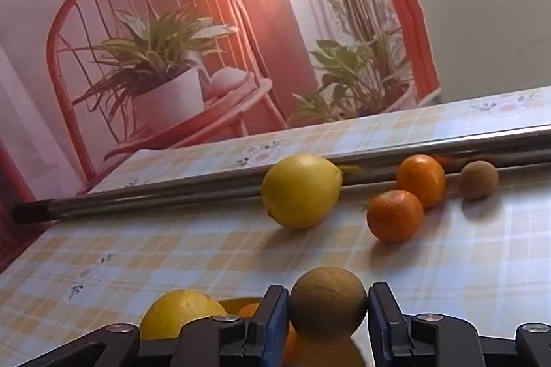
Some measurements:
Which arrow key, right or left, moves a cursor on this image from the small brown fruit @ (479, 177) toward the lemon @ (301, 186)?
left
If this photo were printed on thin paper and viewed through the back against a light, would the orange @ (395, 213) appear to the left or right of the lemon?
left
Of the orange @ (395, 213) or the small brown fruit @ (479, 177), which one would someone be wrong to call the one on the left in this photo?
the small brown fruit
